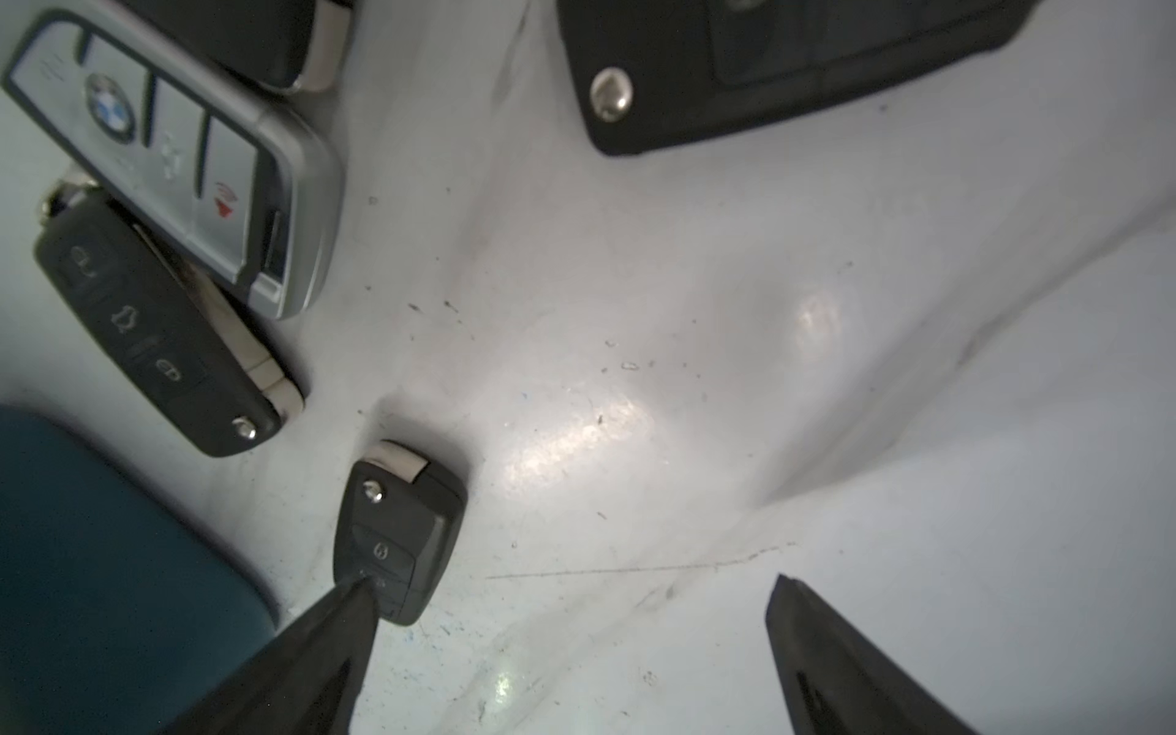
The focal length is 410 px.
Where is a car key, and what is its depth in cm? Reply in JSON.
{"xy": [402, 511], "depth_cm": 10.8}
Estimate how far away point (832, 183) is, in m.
0.077
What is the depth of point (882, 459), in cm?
9.9
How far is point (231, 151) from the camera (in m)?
0.078
